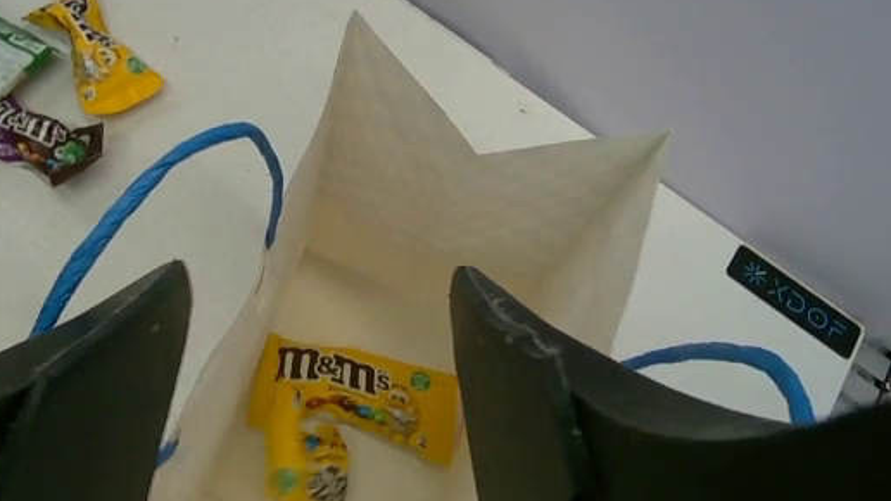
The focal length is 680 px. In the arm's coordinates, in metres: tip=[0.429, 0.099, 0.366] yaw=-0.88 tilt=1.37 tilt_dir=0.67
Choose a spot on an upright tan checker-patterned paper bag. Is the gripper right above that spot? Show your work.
Upright tan checker-patterned paper bag: pixel (486, 216)
Spot straight below the gripper: (281, 464)
Error right in the picture ≈ 0.090 m
Error up in the picture ≈ 0.096 m
Picture right, in the arm's axes = (cos(yaw), sin(yaw)) = (cos(-0.88), sin(-0.88)) = (0.637, -0.771)
Picture up, in the arm's axes = (-sin(yaw), cos(yaw)) = (0.771, 0.637)
Move = error right * picture right + error up * picture up = 0.090 * (0.637, -0.771) + 0.096 * (0.771, 0.637) = (0.131, -0.008) m
Goal = tip + move = (0.429, 0.099) + (0.131, -0.008) = (0.560, 0.091) m
Length of the move = sqrt(0.131^2 + (-0.008)^2) = 0.131 m
Lined up (within 0.02 m)? 0.131 >= 0.02, so no
